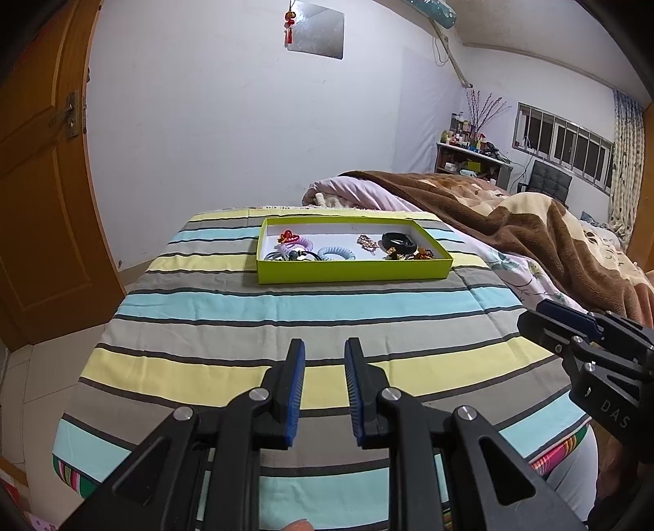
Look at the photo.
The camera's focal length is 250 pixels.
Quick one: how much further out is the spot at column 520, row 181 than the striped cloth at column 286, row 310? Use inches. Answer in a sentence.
The spot at column 520, row 181 is more remote from the camera than the striped cloth at column 286, row 310 by 59.5 inches.
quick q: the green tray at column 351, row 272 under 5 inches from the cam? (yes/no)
no
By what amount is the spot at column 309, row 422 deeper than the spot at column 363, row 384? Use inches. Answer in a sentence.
Subtracting the depth of the spot at column 363, row 384 from that of the spot at column 309, row 422 gives 3.5 inches.
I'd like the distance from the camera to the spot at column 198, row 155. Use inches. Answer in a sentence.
The estimated depth of the spot at column 198, row 155 from the camera is 41.0 inches.
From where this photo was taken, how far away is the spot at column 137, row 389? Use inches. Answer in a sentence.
The depth of the spot at column 137, row 389 is 6.7 inches.
